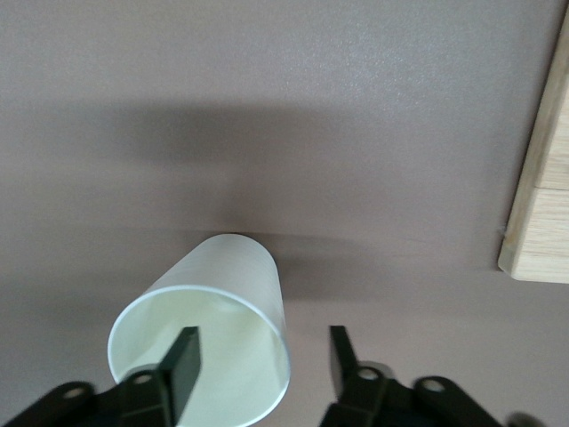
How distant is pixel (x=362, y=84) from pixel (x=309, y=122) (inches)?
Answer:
About 1.3 in.
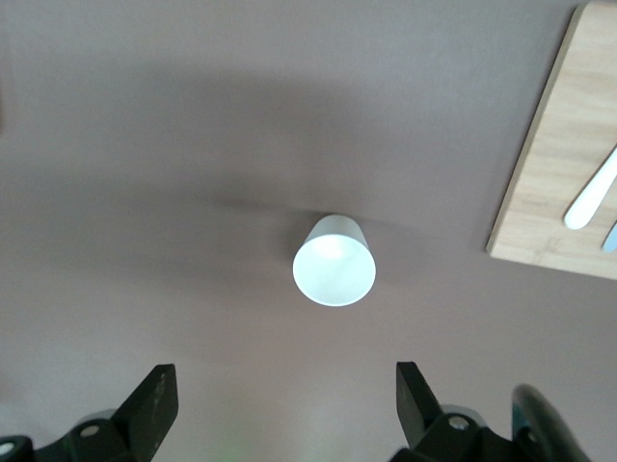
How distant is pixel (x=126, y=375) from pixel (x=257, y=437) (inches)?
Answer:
About 8.4 in.
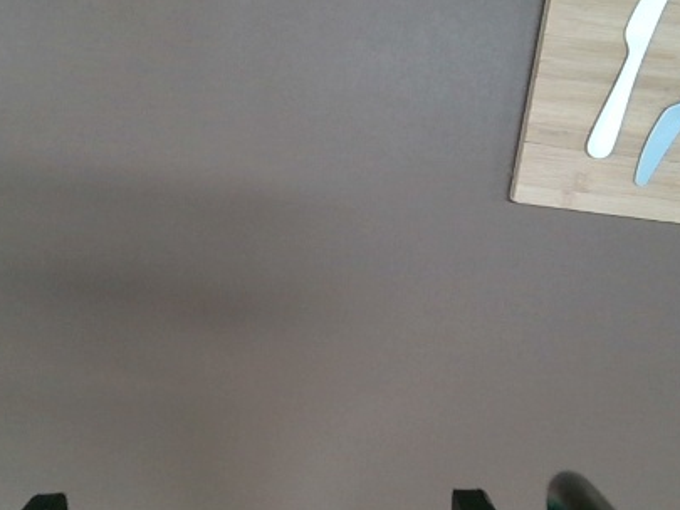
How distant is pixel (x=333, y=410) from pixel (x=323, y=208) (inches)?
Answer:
About 8.2 in.
